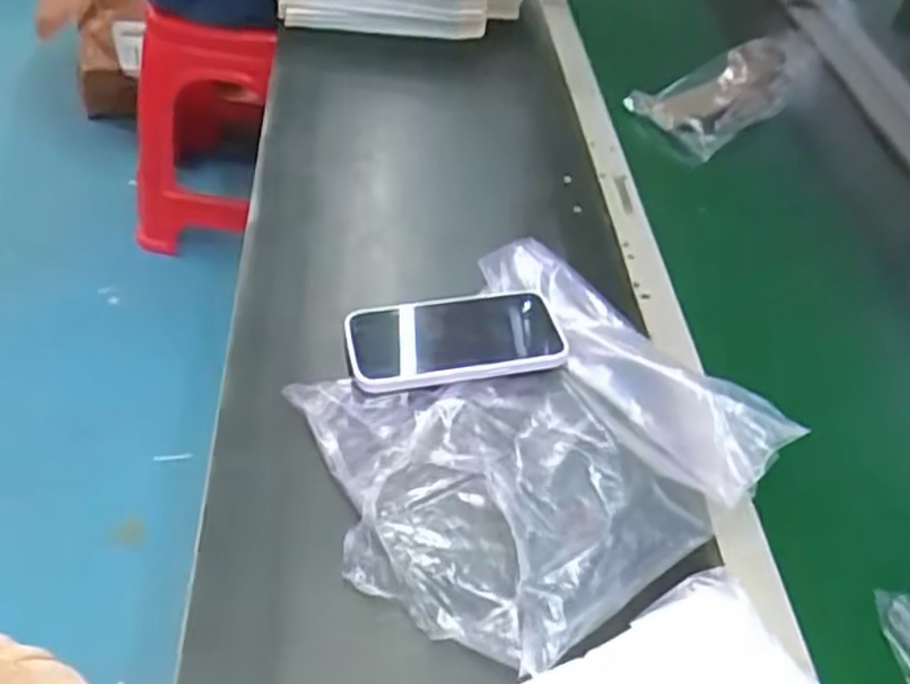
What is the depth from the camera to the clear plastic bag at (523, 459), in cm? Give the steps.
Opposite edges: (351, 585), (653, 343)
True size parallel to the image plane ≈ 24.3 cm
Size in the image = √((653 − 351)² + (585 − 343)²) = 387 px
Focal length ≈ 840 px
Depth = focal length × true size ÷ size in the image = 840 × 24.3 ÷ 387 = 52.7 cm
